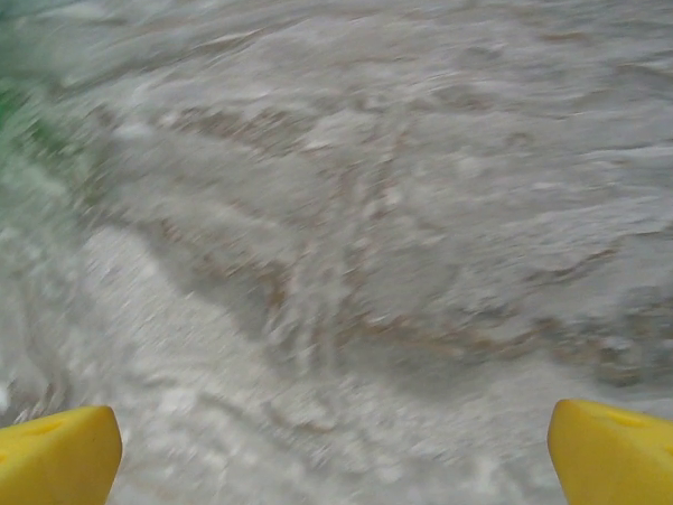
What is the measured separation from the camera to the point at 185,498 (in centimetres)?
22.7

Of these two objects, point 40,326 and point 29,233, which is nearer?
point 40,326

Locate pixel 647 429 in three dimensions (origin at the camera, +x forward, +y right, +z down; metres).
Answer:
(0.075, 0.054, 0.031)

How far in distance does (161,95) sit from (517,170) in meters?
0.29

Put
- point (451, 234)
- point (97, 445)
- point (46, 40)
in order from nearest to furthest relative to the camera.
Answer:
1. point (97, 445)
2. point (451, 234)
3. point (46, 40)

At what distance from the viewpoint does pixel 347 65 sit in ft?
1.10

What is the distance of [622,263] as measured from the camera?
0.23 meters

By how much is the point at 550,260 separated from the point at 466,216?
0.05m

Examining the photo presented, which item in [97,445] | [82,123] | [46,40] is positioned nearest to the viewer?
[97,445]

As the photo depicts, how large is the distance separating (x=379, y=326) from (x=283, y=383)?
0.203 feet

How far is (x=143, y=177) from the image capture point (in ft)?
1.09

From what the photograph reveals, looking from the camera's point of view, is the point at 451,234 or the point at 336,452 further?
the point at 451,234

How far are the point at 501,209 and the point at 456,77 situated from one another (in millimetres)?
110

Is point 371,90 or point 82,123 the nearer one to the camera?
point 371,90

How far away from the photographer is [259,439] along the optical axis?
0.23 metres

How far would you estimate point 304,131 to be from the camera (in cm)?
31.7

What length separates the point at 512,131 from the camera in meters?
0.28

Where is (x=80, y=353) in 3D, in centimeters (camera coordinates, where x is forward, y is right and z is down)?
(27.9, -16.7, 6.6)

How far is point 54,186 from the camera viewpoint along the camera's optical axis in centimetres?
35.2

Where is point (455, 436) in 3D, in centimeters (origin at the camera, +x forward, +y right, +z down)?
(21.2, 5.8, 9.0)

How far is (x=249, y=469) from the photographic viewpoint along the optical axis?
0.23 metres

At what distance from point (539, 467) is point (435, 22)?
30.6 cm

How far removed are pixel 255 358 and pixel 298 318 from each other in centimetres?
3.4
